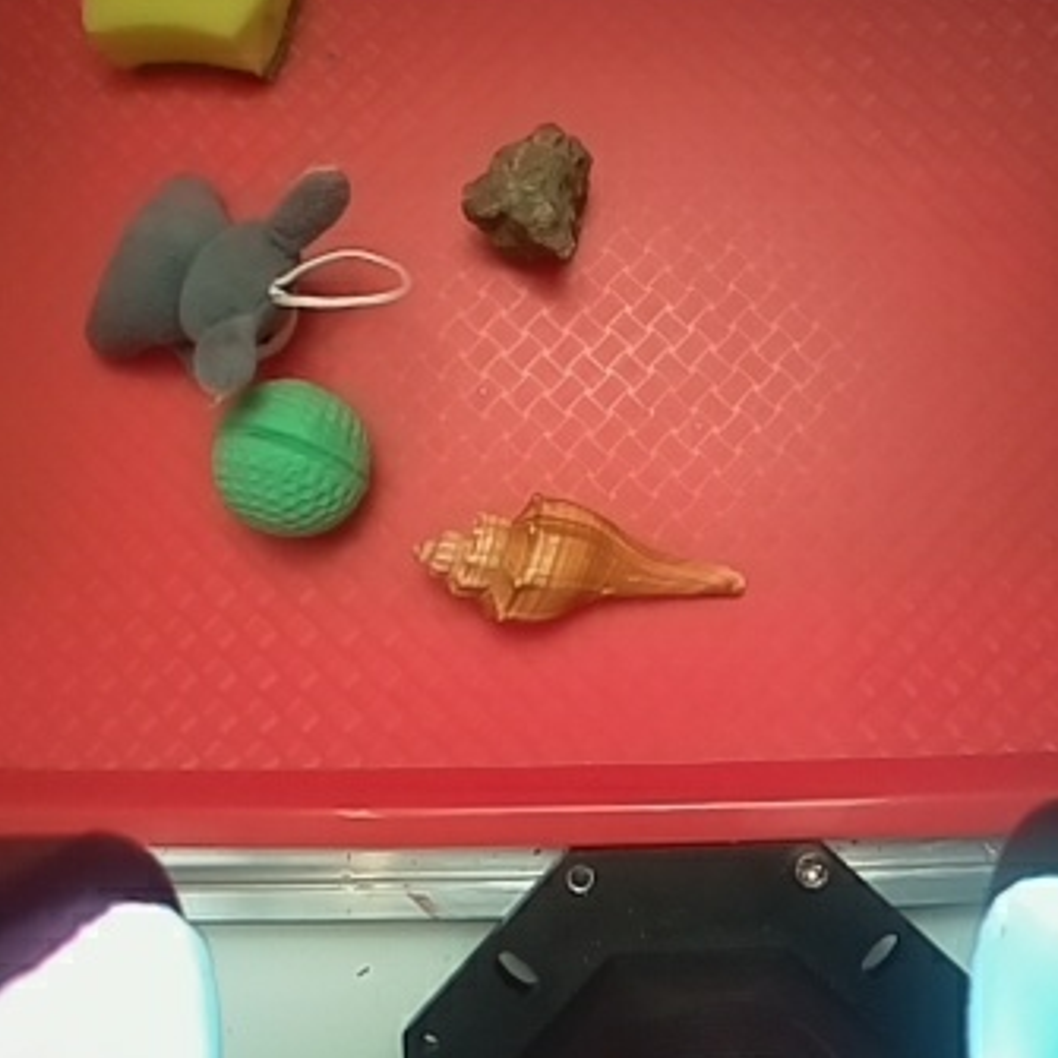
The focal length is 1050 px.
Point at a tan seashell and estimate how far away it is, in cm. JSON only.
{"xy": [563, 566], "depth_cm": 26.1}
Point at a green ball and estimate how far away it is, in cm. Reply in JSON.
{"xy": [292, 456], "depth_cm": 25.8}
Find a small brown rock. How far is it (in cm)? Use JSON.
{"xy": [532, 191], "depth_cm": 26.5}
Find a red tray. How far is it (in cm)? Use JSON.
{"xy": [920, 131], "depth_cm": 29.6}
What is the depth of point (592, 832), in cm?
27.0
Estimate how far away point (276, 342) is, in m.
0.277
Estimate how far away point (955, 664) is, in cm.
28.2
